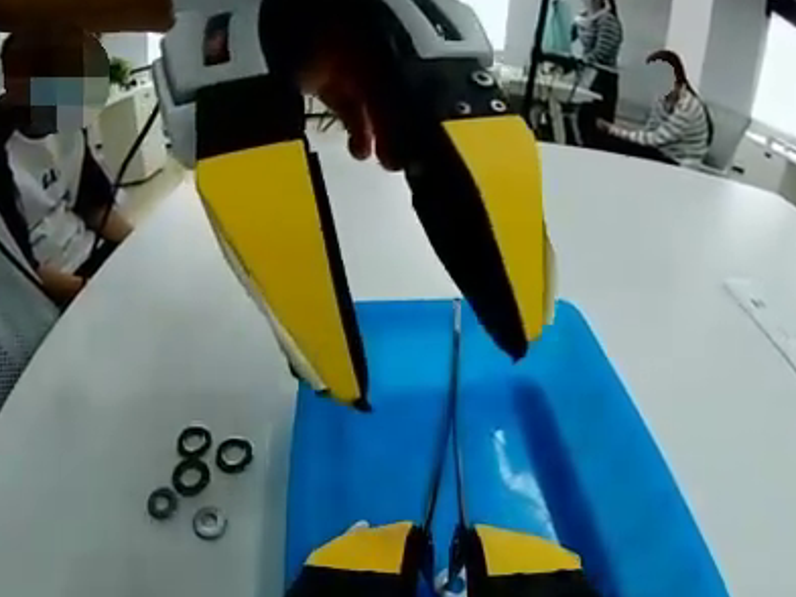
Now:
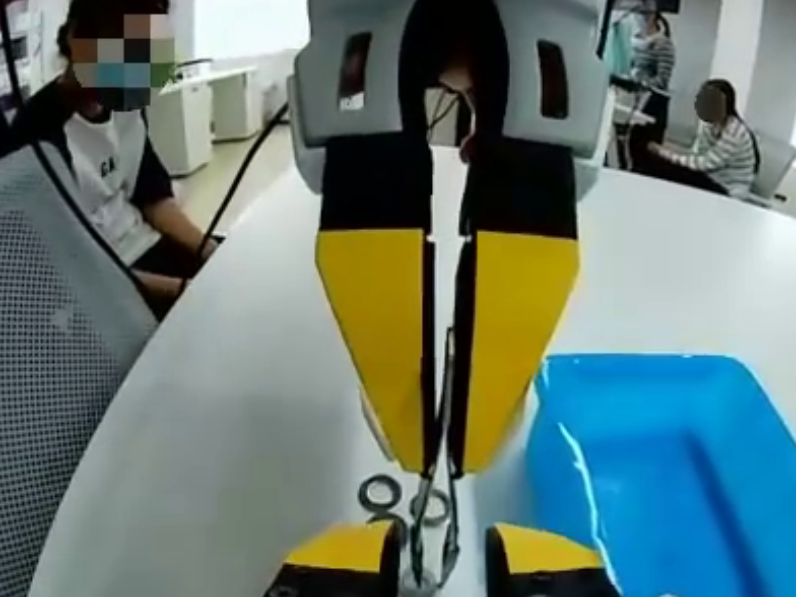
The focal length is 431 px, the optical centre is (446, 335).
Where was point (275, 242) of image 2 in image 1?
[169, 236]
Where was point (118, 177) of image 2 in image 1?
[60, 188]
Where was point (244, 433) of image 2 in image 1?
[107, 401]
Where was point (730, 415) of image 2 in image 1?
[565, 368]
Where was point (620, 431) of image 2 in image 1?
[437, 388]
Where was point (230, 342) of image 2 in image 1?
[112, 326]
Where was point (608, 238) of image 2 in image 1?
hidden
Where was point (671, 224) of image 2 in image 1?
[577, 188]
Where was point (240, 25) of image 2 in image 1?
hidden
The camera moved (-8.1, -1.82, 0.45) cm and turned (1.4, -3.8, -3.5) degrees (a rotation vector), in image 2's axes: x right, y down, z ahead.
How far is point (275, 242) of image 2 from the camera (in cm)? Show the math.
Same point in image 1: (169, 236)
Lens distortion: too large to triangulate
Depth ≈ 34.9 cm
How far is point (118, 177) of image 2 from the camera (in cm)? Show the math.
Same point in image 1: (60, 188)
Lens distortion: too large to triangulate
Depth ≈ 60.6 cm
